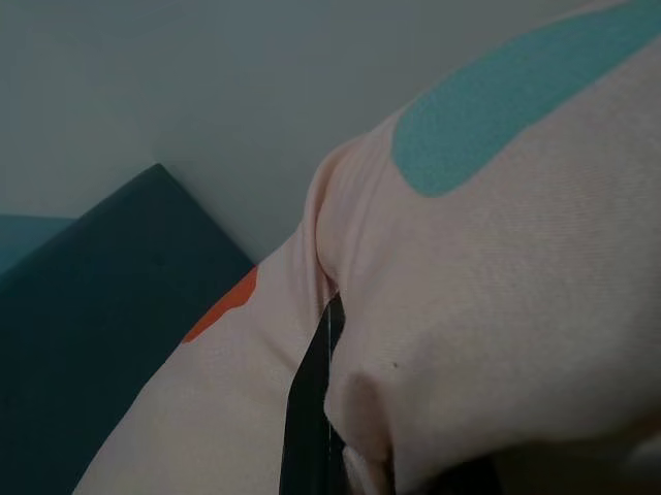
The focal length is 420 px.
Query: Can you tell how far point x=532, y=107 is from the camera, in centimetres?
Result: 6.1cm.
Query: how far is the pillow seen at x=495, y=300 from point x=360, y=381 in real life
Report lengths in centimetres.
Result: 2.3cm.
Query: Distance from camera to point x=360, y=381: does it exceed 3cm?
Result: Yes.
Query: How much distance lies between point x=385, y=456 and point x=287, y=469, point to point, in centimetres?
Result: 1.6cm.
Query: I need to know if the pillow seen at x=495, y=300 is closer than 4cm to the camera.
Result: No.
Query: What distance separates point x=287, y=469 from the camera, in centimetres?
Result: 6.6cm.
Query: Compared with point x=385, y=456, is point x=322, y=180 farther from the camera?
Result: Yes.
